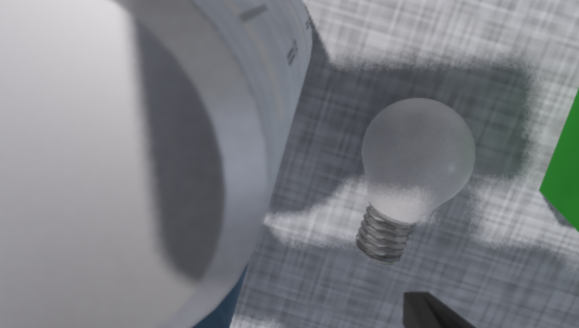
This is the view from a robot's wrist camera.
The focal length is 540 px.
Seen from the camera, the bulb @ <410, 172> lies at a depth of 160 millimeters.
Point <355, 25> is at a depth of 180 millimeters.
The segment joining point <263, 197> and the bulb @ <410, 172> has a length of 106 millimeters.
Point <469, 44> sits 180 millimeters from the camera.
